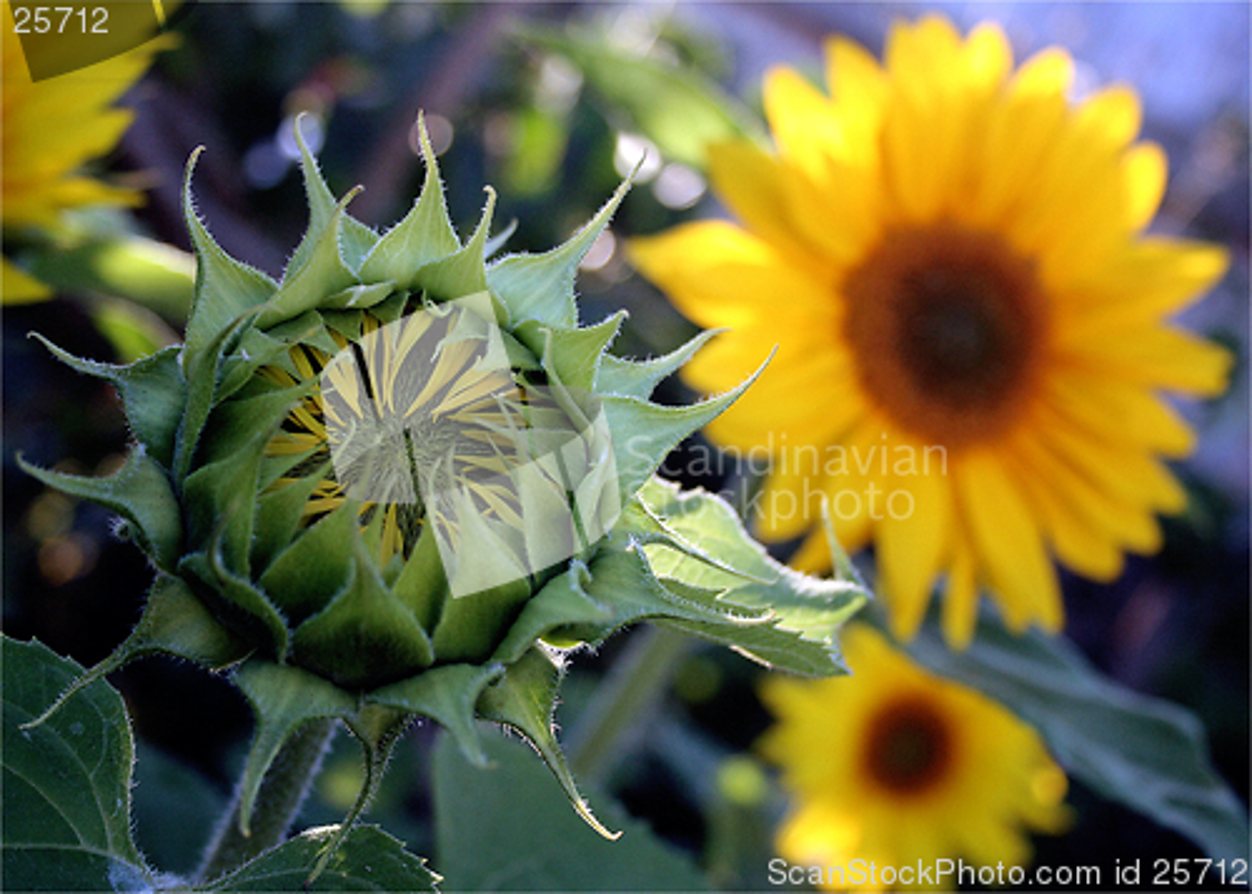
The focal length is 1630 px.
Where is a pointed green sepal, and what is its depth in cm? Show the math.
Pixel: (164, 637)
Edge pixels: (23, 724), (211, 617)
Size in the image = √((211 − 23)² + (724 − 617)²) = 216 px
Physical size ≈ 2.8 cm
Distance = focal length × physical size / size in the image = 1630 × 2.8 / 216 = 21.1 cm
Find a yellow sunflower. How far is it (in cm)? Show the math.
Pixel: (950, 319)
Edge pixels: (840, 38), (1060, 624)
Size in the image = √((1060 − 840)² + (624 − 38)²) = 626 px
Physical size ≈ 14.0 cm
Distance = focal length × physical size / size in the image = 1630 × 14.0 / 626 = 36.5 cm
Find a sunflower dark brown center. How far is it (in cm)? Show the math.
Pixel: (945, 331)
Edge pixels: (912, 229), (980, 439)
Size in the image = √((980 − 912)² + (439 − 229)²) = 221 px
Physical size ≈ 5.2 cm
Distance = focal length × physical size / size in the image = 1630 × 5.2 / 221 = 38.4 cm
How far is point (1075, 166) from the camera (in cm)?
36.3
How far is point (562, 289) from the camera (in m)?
0.236
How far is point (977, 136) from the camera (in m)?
0.362
